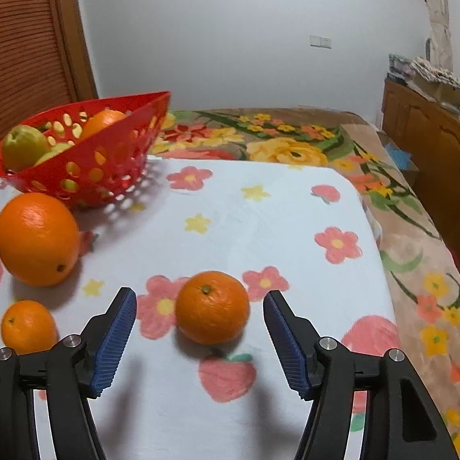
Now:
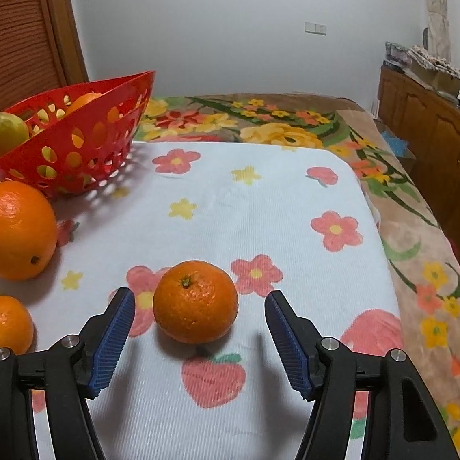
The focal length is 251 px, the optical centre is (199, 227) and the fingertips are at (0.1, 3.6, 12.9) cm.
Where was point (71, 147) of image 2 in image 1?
[94, 163]
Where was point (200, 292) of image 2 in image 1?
[218, 297]
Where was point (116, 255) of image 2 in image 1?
[135, 265]
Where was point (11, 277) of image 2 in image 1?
[36, 283]
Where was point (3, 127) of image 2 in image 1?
[24, 139]
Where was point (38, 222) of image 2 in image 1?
[64, 232]
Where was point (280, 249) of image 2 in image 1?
[287, 261]
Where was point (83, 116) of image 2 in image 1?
[106, 135]
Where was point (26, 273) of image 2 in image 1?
[50, 280]
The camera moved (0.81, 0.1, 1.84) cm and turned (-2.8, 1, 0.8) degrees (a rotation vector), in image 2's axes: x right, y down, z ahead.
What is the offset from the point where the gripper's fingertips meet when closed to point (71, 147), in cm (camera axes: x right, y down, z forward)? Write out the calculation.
Same point in image 1: (94, 163)
Lens distortion: too large to triangulate
Estimated depth ~ 17.8 cm
Right of the camera ~ -10.5 cm
Down from the camera ~ -6.6 cm
From the fingertips = (right, down, depth) - fingertips = (-10.5, -6.6, 17.8) - (0.1, 3.6, 12.9) = (-10.6, -10.2, 4.9) cm
Between the fingers? no
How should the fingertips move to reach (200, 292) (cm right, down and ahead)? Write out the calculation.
Same point in image 1: (218, 297)
Lens distortion: small
With the camera's turn undone = (218, 297) rotated by (2.8, -1, -0.8) degrees = (214, 284)
Disparity in x = 214 - 200 = 14 px
Pixels from centre = 214 - 199 = 15 px
Depth = (focal length * move right - pixels from centre * move ahead) / disparity = (251 * 0.81 - 15 * 1.84) / 14 = (203.31 - 27.6) / 14 = 175.71 / 14 = 12.6 cm
Right of the camera = (x - centre x) * depth / focal length = (200 - 199) * 12.6 / 251 = 0.1 cm
Down from the camera = (y - centre y) * depth / focal length = (292 - 227) * 12.6 / 251 = 3.3 cm
From the fingertips = (right, down, depth) - fingertips = (0.1, 3.3, 12.6) - (0.1, 3.6, 12.9) = (0.0, -0.3, -0.3) cm
Between the fingers? yes
